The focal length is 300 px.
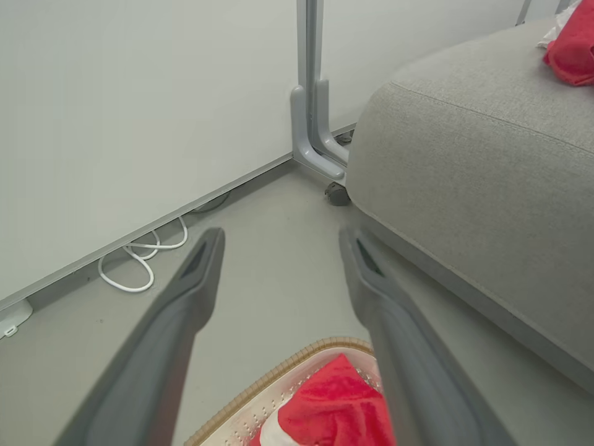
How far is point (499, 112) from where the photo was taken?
0.342 metres

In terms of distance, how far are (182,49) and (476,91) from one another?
439 mm

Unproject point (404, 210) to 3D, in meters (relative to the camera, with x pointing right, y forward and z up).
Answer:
(0.167, 0.470, 0.019)

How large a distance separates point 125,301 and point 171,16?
1.653 feet

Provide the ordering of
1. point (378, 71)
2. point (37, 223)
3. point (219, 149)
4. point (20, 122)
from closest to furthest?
point (20, 122) < point (37, 223) < point (219, 149) < point (378, 71)

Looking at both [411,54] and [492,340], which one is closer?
[492,340]

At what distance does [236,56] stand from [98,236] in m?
0.420

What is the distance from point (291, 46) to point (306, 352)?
57.4 cm

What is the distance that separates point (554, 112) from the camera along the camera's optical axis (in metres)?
0.315

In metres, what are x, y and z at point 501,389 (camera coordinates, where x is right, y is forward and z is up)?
(0.298, 0.441, -0.242)

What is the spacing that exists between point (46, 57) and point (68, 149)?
129 millimetres

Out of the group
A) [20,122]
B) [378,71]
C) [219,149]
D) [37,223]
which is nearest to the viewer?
[20,122]

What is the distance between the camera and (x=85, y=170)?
0.473 metres

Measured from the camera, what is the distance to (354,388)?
0.337m

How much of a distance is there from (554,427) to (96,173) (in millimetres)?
774

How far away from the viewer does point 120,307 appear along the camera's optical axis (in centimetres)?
56.2

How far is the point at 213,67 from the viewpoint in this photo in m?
0.523

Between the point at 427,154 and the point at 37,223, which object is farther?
the point at 37,223

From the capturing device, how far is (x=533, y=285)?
1.175 ft

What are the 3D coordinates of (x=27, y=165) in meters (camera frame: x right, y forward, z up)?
(-0.393, 0.416, 0.084)

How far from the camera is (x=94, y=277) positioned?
612 millimetres

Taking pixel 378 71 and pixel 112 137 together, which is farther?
pixel 378 71

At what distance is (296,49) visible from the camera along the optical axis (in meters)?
0.621
